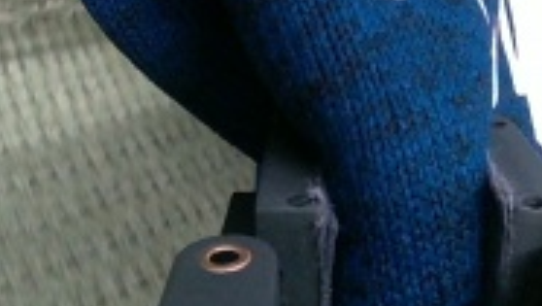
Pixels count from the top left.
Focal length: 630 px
1. Distance of the sweater at pixel (400, 132) from the lens? Measure in cm. A rough figure will do. Just the number.
8
2. How far does the camera sit from the point at (441, 295)? Measure in cm. A rough figure will do. Just the number.
8
3. Which one is farther, camera-wise: the point at (243, 77) or the point at (220, 298)?
point at (243, 77)
4. Do you think the point at (135, 80) or the point at (21, 246) is closer to the camera?
point at (21, 246)
